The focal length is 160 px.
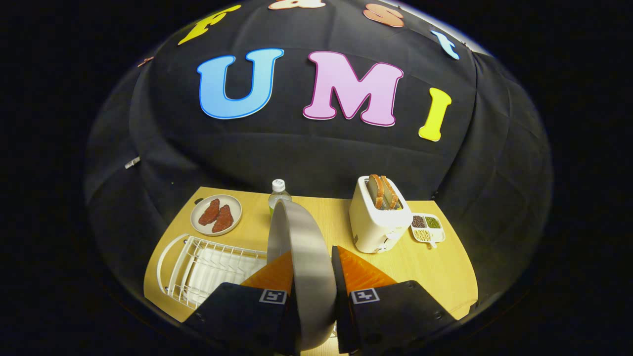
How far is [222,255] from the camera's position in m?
0.329

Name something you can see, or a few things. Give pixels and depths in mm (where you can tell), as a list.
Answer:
- white wire dish rack (198,267)
- clear bottle (278,193)
- white toaster (376,222): 338 mm
- grey plate (301,257): 94 mm
- wooden table (435,277): 300 mm

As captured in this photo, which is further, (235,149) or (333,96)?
(235,149)

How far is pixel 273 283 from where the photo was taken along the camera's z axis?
7.7cm

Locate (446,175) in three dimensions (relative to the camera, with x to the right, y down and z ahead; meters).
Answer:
(0.780, -0.061, 0.789)

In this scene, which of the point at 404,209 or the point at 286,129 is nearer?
the point at 404,209

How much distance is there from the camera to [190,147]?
0.494 m

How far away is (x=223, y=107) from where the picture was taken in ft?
1.394

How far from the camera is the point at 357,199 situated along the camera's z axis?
1.497ft

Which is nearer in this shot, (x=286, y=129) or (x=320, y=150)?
(x=286, y=129)

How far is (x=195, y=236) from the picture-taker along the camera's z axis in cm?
36.4

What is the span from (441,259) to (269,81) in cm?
85.4

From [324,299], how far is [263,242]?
39.4 centimetres

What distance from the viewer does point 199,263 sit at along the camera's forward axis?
28.4 centimetres

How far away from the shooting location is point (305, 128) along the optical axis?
1.709 ft

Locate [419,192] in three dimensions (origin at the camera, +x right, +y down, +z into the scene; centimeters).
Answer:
(54.5, 5.2, 78.4)

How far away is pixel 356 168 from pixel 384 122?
0.774 feet

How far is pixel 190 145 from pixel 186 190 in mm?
291
